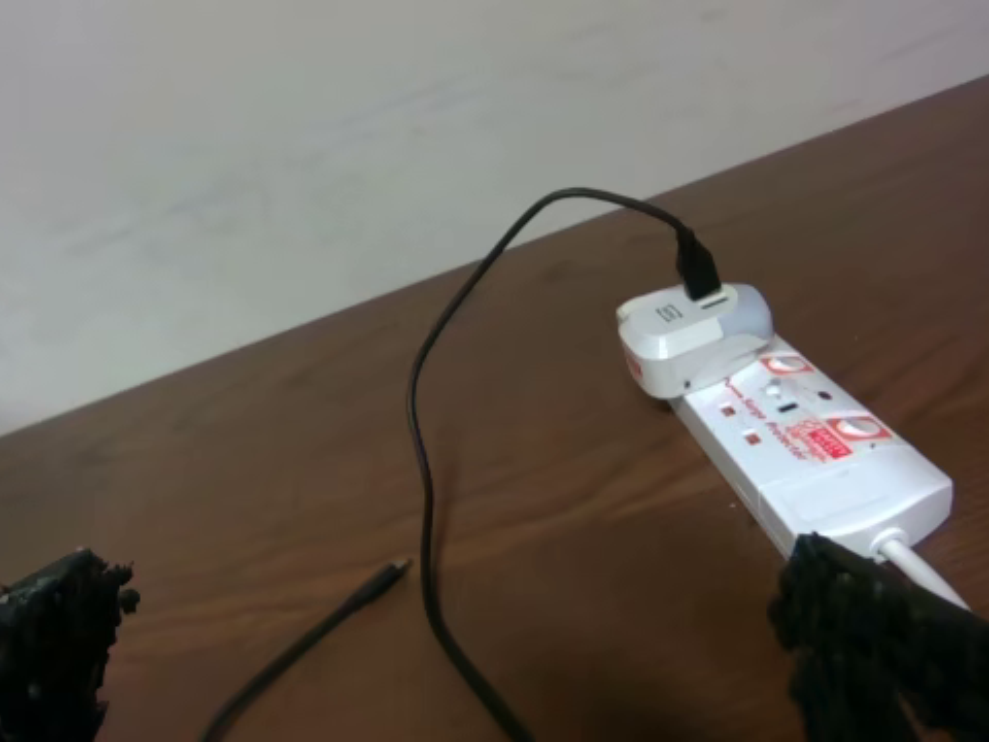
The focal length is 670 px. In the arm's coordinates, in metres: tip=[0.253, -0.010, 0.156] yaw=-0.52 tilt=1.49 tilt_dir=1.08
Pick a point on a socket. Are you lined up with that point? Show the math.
Socket: at (786, 425)
Going straight down, the gripper lands: below the image
Gap right in the image ≈ 0.113 m
Gap up in the image ≈ 0.172 m
Image right, in the arm's axes = (cos(yaw), sin(yaw)) = (cos(-0.52), sin(-0.52)) = (0.868, -0.497)
Image up, in the arm's axes = (-sin(yaw), cos(yaw)) = (0.497, 0.868)
Move = gap right × image right + gap up × image up = 0.113 × (0.868, -0.497) + 0.172 × (0.497, 0.868) = (0.184, 0.093) m
Target = tip + move = (0.253, -0.010) + (0.184, 0.093) = (0.437, 0.083) m
Distance to move = √(0.184² + 0.093²) = 0.206 m
Lined up (within 0.02 m)? 0.206 ≥ 0.02, so no
